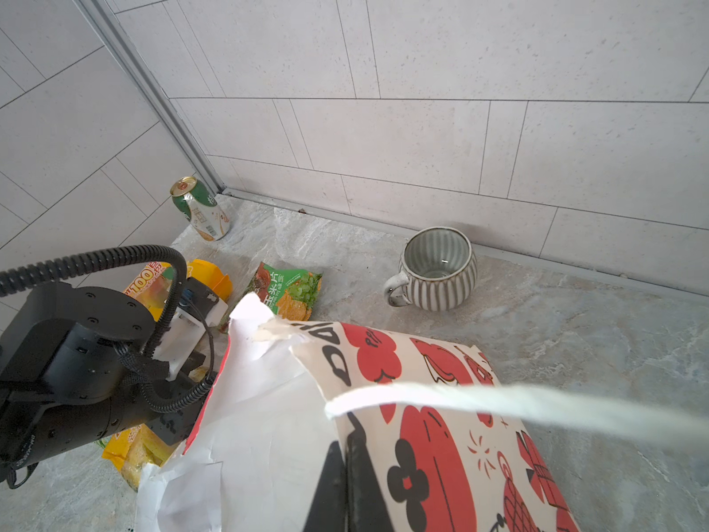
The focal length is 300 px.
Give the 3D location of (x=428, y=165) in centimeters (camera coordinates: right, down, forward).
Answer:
(10.5, -13.4, 44.4)

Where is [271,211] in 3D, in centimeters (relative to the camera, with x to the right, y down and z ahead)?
(-18.0, -10.8, 64.6)

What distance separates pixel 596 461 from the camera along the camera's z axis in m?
0.289

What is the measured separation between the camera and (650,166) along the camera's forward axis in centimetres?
31.6

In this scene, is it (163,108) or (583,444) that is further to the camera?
(163,108)

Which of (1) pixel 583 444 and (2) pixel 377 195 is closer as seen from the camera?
(1) pixel 583 444

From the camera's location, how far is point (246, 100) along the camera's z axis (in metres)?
0.528

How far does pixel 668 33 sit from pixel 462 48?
0.156 m

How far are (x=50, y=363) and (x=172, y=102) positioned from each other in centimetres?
61.7

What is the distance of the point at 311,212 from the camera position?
0.624 m

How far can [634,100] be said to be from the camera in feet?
0.945

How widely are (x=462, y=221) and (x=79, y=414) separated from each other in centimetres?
49.4

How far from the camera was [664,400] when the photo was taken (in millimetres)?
306

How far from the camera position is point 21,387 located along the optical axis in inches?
6.82

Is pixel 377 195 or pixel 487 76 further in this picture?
pixel 377 195

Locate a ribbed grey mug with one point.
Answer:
(438, 269)

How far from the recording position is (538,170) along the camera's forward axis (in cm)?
37.4

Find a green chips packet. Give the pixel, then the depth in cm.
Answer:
(290, 287), 45.7 cm

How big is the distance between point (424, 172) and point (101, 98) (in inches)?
23.89
